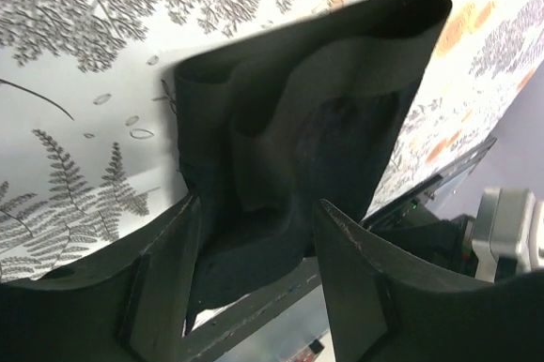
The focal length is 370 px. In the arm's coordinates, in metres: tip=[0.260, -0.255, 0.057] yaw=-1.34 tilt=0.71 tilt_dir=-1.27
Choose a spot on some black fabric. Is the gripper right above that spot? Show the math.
Black fabric: pixel (291, 112)
Where the gripper would land: (211, 163)
Error right in the image ~ 0.041 m
Error up in the image ~ 0.012 m
Image right, in the arm's axes = (cos(yaw), sin(yaw)) = (cos(-1.34), sin(-1.34)) = (0.229, -0.973)
Image up, in the arm's axes = (-sin(yaw), cos(yaw)) = (0.973, 0.229)
Move = error right * image right + error up * image up = 0.041 * (0.229, -0.973) + 0.012 * (0.973, 0.229) = (0.021, -0.037) m
Goal = tip + move = (0.260, -0.255) + (0.021, -0.037) = (0.281, -0.292) m
Distance to move = sqrt(0.021**2 + (-0.037)**2) = 0.043 m
Lined up (within 0.02 m)? 0.043 >= 0.02, so no
